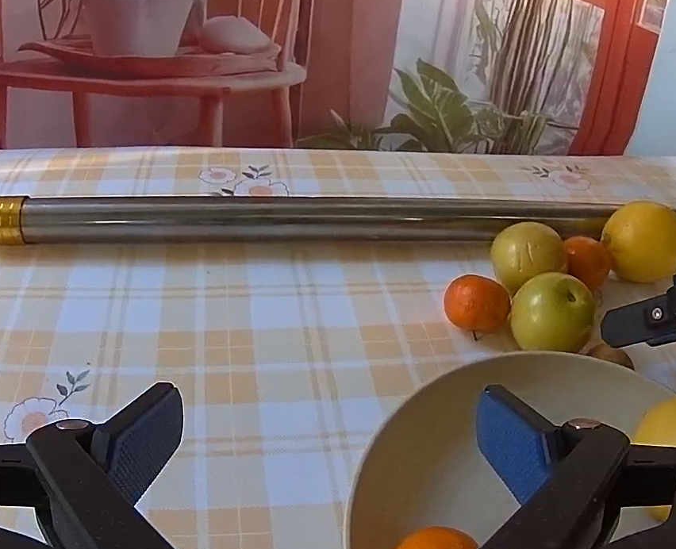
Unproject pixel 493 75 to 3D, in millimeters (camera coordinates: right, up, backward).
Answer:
(211, 266, -749)

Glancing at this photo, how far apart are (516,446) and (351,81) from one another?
0.697 metres

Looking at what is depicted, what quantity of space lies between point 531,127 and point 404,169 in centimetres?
40.9

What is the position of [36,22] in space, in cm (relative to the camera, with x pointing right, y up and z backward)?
(-38.4, 31.8, -63.6)

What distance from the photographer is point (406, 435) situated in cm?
23.7

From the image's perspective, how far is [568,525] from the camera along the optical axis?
68 mm

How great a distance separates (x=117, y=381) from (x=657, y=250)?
32.9 centimetres

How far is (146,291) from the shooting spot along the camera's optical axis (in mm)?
320

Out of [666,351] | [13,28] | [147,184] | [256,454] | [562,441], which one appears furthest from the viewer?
[13,28]

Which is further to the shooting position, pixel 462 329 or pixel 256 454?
pixel 462 329

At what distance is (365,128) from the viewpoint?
2.611 ft

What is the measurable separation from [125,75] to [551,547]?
0.760m

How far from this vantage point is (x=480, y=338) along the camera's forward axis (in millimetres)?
319

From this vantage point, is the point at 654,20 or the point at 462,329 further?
the point at 654,20

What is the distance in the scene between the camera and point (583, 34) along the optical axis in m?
0.710

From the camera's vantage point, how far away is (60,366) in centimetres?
26.9

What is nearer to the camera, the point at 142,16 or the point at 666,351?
the point at 666,351

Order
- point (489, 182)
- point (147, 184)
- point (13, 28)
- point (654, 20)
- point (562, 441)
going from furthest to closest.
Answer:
point (654, 20), point (13, 28), point (489, 182), point (147, 184), point (562, 441)

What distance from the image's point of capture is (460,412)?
0.845ft

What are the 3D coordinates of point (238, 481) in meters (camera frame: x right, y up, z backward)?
(-0.041, -0.087, -0.236)

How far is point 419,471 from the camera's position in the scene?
0.772 feet

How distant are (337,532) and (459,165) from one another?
1.138ft

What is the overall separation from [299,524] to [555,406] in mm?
134
